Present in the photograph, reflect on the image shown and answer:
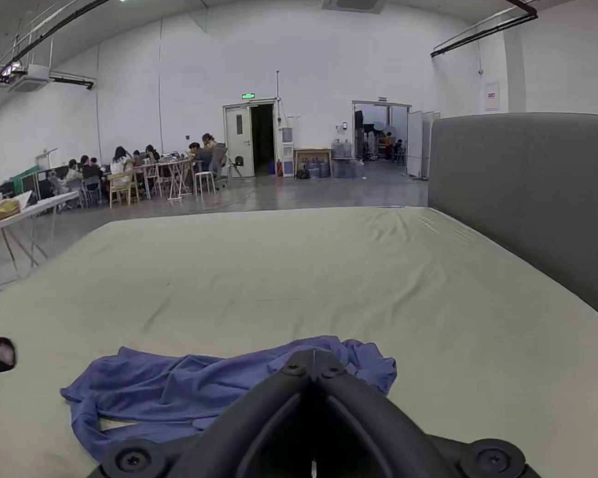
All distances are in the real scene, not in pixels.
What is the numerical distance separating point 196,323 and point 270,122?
286.82 inches

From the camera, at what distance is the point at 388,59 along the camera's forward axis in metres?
6.02

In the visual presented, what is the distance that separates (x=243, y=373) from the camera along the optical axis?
334 mm

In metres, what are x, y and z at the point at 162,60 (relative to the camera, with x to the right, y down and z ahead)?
(-4.057, -5.230, 5.859)

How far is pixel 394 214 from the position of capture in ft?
4.01

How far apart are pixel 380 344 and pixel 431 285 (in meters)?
0.26

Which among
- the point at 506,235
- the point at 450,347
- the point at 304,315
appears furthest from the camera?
the point at 506,235

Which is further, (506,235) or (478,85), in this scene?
(478,85)

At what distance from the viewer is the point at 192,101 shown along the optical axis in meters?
6.39

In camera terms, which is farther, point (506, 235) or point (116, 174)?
point (116, 174)

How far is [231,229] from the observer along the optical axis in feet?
3.61

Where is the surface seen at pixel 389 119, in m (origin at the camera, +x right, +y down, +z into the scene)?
(2.656, -3.619, 7.023)

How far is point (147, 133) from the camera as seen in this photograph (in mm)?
6608

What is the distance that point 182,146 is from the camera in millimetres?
6825

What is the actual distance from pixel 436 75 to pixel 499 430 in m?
8.69

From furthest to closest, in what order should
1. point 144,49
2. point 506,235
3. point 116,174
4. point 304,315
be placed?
point 144,49 > point 116,174 > point 506,235 > point 304,315

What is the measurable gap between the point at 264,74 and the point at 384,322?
7.48 m

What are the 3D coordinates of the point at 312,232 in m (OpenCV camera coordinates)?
(0.052, -0.025, 1.020)

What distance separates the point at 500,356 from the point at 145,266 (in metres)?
0.98

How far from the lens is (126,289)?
0.63 metres

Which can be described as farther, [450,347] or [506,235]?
[506,235]

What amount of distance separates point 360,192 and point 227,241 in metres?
4.17

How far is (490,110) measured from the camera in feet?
19.32
